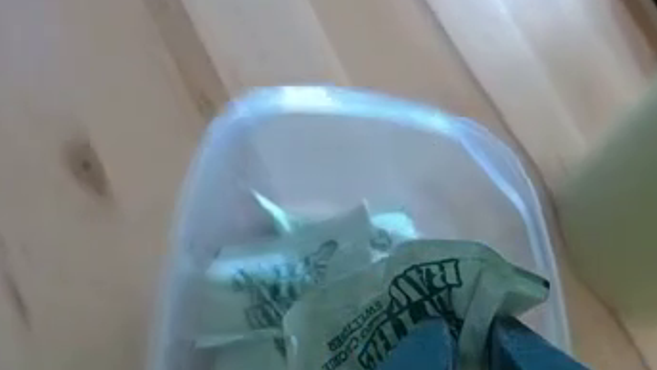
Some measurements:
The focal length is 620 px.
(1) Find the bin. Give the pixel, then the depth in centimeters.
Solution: x=198, y=231, 16.6 centimetres
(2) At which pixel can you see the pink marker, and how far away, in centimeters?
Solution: Not visible
